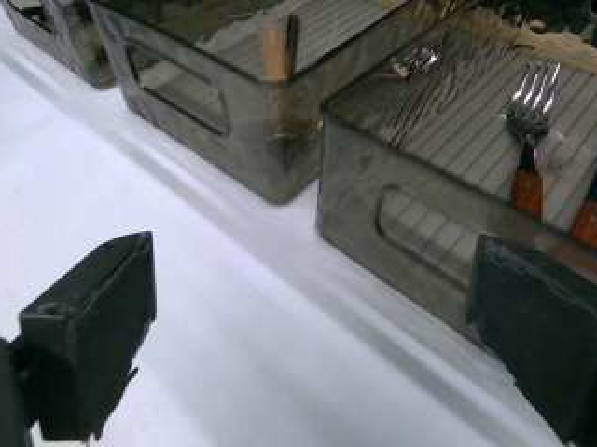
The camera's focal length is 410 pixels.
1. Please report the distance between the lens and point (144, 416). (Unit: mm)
154
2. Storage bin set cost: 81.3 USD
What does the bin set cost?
81.3 USD
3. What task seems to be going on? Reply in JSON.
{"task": "sorting cutlery into bins"}
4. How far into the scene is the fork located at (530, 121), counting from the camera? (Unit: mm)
265
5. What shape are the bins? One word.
Rectangular
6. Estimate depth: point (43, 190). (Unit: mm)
229
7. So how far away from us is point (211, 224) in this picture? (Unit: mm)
214
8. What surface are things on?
They are on a smooth white surface.
